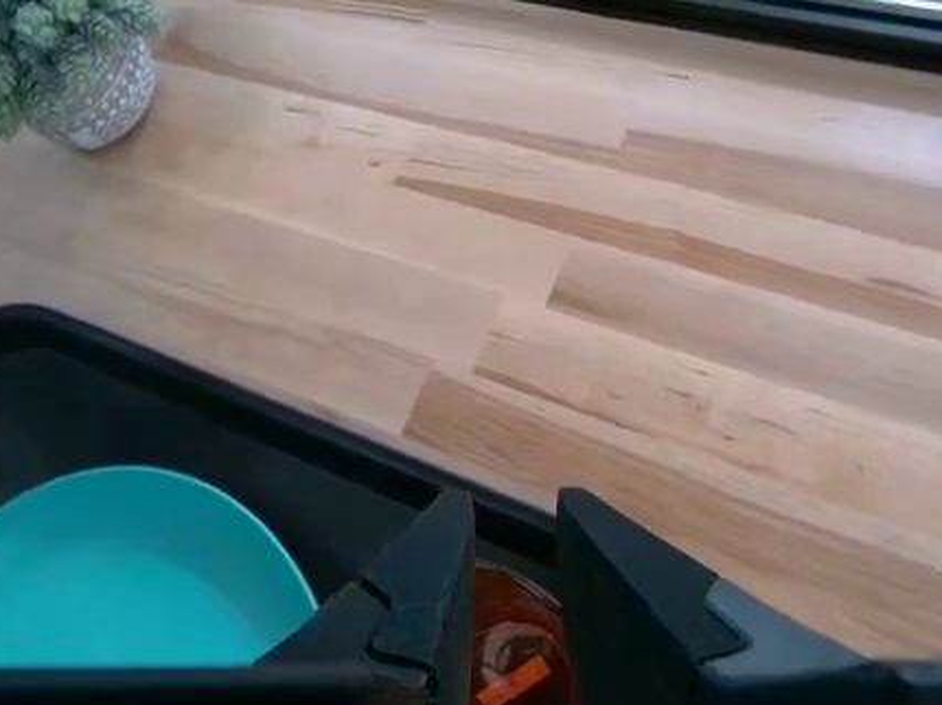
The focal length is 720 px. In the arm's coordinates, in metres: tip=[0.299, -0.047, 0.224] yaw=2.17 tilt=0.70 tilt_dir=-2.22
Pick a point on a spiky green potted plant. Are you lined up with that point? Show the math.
Spiky green potted plant: pixel (38, 64)
Where the gripper would land if lowered straight down: (614, 583)
Gap right in the picture ≈ -0.281 m
Gap up in the picture ≈ 0.271 m
Picture right, in the arm's axes = (cos(yaw), sin(yaw)) = (cos(2.17), sin(2.17)) = (-0.564, 0.826)
Picture up, in the arm's axes = (-sin(yaw), cos(yaw)) = (-0.826, -0.564)
Move = gap right · picture right + gap up · picture up = -0.281 · (-0.564, 0.826) + 0.271 · (-0.826, -0.564) = (-0.065, -0.385) m
Target = tip + move = (0.299, -0.047) + (-0.065, -0.385) = (0.234, -0.432) m
Length of the move = √((-0.065)² + (-0.385)²) = 0.390 m
Lined up (within 0.02 m)? 0.390 ≥ 0.02, so no
